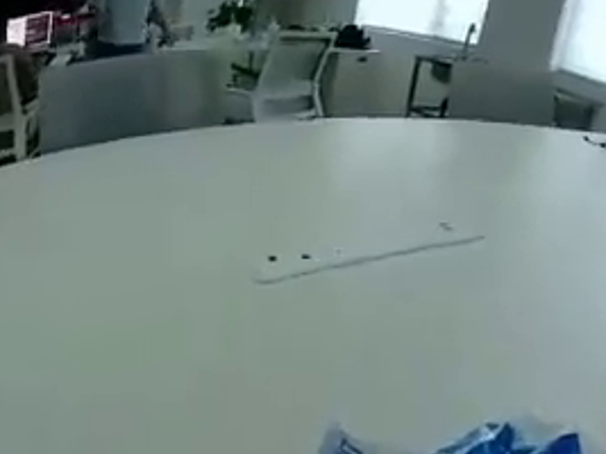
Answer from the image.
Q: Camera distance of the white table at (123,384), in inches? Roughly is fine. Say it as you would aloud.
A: Thirteen inches
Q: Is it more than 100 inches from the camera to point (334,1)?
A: Yes
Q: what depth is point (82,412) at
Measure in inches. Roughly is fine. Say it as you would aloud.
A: Twelve inches
